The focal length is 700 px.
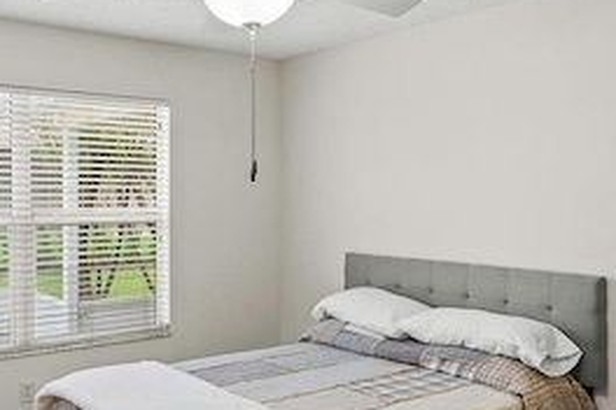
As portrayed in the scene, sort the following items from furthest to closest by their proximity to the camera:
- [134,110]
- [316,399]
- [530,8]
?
1. [134,110]
2. [530,8]
3. [316,399]

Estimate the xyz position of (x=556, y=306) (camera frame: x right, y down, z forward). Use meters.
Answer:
(1.14, 0.48, 3.36)

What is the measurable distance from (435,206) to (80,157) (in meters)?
2.06

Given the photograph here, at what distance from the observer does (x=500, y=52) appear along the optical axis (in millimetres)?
3661

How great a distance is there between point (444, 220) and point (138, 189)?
6.04 feet

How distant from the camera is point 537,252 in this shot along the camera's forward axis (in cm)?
350

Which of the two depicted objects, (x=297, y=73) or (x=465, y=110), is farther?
(x=297, y=73)

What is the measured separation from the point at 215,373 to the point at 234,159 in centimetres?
192

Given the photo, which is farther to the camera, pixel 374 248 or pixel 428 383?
pixel 374 248

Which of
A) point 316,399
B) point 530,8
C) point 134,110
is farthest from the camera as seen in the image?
point 134,110

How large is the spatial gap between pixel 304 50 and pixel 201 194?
1.17 meters

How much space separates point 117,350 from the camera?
4.14 meters

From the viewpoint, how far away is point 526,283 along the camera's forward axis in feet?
11.4

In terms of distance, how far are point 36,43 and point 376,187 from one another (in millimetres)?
2147

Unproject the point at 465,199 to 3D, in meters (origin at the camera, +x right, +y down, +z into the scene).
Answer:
(0.82, -0.03, 3.82)

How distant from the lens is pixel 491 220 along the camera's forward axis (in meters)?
3.70

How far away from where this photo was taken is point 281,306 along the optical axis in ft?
16.3

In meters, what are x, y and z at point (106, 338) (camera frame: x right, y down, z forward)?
(-1.23, 0.81, 4.09)

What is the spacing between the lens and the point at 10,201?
372 cm

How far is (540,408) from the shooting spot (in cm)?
293

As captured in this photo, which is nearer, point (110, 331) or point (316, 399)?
point (316, 399)

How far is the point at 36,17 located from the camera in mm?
3650

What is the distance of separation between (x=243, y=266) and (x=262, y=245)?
214mm
